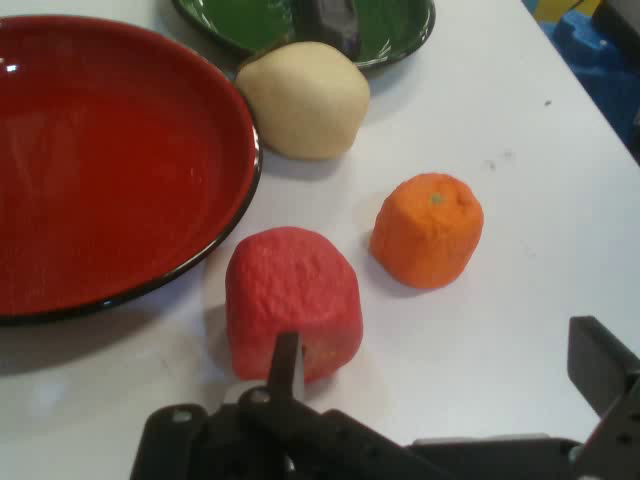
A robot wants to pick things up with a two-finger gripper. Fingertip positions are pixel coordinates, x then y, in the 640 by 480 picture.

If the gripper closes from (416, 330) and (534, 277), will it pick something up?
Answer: No

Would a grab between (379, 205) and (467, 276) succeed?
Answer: Yes

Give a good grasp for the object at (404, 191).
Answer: [[362, 208], [486, 267]]

